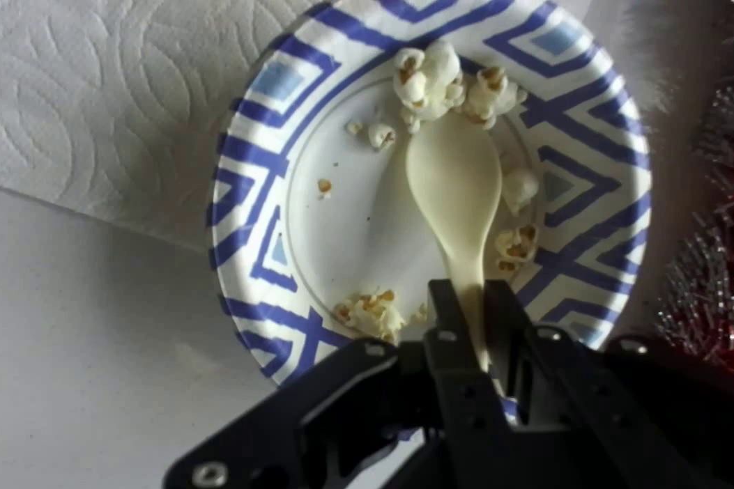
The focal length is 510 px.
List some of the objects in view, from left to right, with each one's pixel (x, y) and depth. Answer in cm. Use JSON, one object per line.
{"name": "blue patterned paper bowl", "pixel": [301, 221], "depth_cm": 17.9}
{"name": "white popcorn piece", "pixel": [376, 315], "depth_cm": 18.6}
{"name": "white popcorn piece", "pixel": [381, 136], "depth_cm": 18.0}
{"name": "white popcorn piece", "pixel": [428, 83], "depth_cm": 16.9}
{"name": "white popcorn piece", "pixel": [492, 95], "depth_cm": 17.9}
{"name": "white popcorn piece", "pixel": [518, 246], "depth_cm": 20.3}
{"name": "white popcorn piece", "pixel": [520, 186], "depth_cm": 19.8}

